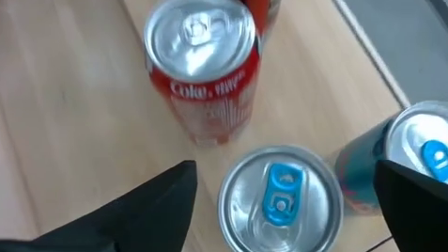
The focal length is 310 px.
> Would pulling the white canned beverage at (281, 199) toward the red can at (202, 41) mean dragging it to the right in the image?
no
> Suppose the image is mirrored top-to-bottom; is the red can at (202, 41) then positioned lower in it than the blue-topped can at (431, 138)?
yes
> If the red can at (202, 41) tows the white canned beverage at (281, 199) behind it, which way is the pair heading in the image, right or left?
left
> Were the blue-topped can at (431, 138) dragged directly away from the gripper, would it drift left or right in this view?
right
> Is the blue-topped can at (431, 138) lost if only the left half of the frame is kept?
yes
